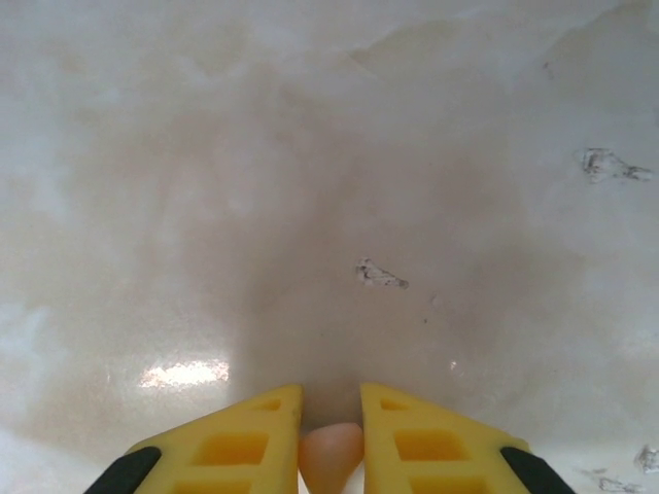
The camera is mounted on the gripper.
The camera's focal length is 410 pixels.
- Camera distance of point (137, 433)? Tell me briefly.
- Point (137, 433) appears at a camera distance of 9.6 centimeters.
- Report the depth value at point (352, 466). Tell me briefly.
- From the viewpoint of this photo, point (352, 466) is 8.9 centimeters away.
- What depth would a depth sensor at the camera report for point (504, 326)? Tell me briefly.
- The range from the camera to point (504, 326) is 8.9 centimeters.
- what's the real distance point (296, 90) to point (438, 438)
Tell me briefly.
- The segment joining point (296, 90) and point (438, 438) has a length of 7.1 centimeters.
